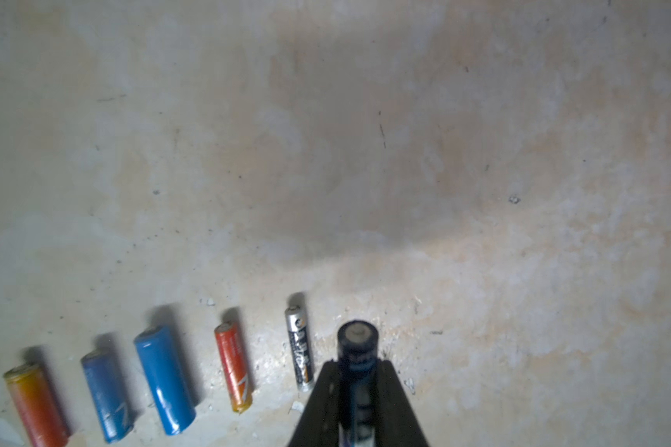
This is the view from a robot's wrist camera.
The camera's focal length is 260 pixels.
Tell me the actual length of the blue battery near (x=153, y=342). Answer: 5.0 cm
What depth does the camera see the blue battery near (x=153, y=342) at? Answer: 12.0 cm
